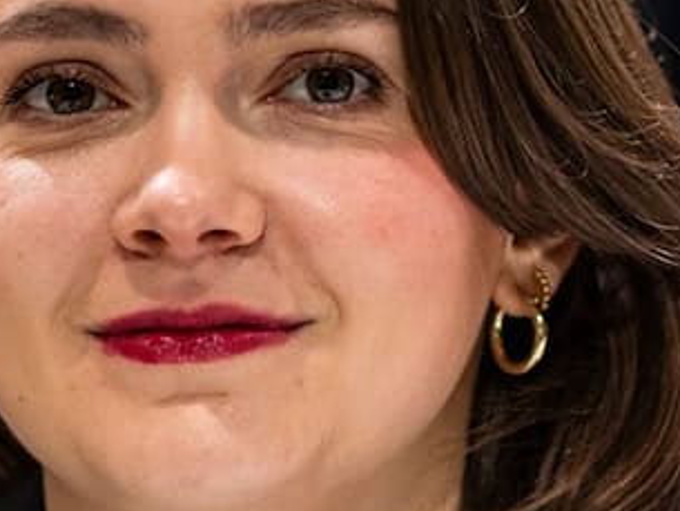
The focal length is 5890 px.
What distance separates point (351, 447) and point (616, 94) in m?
0.32

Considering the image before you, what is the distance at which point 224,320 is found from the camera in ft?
12.7

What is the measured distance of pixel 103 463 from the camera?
3.92 metres

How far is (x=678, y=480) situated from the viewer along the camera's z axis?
4.31 metres

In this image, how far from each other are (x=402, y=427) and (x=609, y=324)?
392 millimetres

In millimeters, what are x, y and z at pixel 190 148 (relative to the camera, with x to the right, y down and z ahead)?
(-97, -70, 3836)

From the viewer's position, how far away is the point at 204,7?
389 cm

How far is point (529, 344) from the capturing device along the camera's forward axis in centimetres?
436

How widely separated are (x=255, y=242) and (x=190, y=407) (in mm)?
119

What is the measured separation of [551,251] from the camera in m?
4.24

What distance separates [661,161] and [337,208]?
37cm

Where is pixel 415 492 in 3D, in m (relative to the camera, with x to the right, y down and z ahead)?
(0.06, 0.17, 4.29)

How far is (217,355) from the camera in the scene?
12.7ft

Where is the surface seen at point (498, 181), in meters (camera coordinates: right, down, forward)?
(0.11, -0.05, 3.98)

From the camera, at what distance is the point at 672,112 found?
4161 mm

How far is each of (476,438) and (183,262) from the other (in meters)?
0.61

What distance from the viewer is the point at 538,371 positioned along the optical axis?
14.6 ft

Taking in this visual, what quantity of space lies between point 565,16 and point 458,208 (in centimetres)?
16
